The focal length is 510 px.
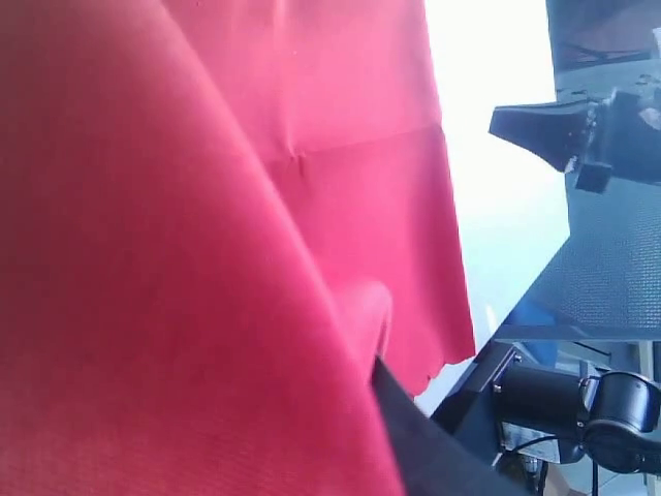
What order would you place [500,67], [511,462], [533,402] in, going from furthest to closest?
[500,67], [511,462], [533,402]

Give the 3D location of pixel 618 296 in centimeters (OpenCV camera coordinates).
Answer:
(66.5, 16.4, 117.9)

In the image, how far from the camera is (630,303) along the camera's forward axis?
3.772 feet

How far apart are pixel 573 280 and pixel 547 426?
0.820 meters

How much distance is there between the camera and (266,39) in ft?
1.102

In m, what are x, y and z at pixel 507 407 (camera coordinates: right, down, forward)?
(0.203, 0.207, 0.580)

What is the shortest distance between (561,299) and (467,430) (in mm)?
837

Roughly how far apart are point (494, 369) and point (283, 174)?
39.9 cm

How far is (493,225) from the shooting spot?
662 mm

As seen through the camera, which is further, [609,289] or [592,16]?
[592,16]

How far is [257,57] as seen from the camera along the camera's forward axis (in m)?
0.329

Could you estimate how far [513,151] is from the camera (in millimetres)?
724

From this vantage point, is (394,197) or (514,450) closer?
(394,197)

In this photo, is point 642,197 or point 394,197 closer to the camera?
point 394,197

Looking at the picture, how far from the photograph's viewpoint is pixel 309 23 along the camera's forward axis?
0.369 metres

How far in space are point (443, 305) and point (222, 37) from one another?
34.1 centimetres

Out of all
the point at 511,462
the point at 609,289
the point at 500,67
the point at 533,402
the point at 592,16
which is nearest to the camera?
the point at 533,402

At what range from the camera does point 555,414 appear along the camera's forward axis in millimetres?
547

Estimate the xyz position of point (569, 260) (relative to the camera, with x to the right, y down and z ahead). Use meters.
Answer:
(0.616, 0.092, 1.308)

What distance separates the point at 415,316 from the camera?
0.486m

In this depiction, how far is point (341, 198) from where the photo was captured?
0.396 metres

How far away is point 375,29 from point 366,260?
0.194 meters

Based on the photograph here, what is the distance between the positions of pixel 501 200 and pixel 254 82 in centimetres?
45.9
